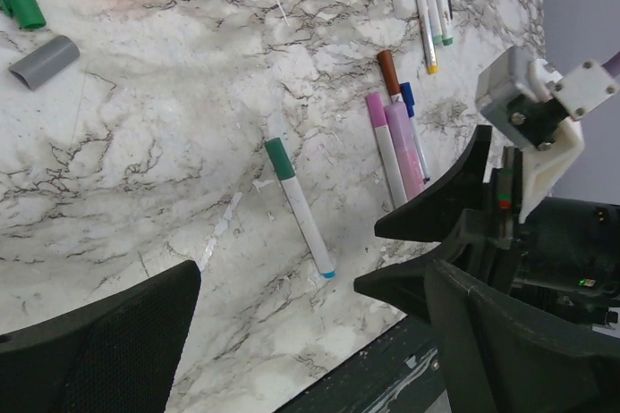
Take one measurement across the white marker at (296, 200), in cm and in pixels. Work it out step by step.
True span ≈ 12.1 cm
Endpoints: (271, 141), (330, 277)
Apparent span = √((330 − 271)² + (277 − 141)²) = 148 px
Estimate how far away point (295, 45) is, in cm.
29.9
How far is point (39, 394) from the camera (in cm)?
6.6
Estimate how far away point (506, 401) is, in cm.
8.4
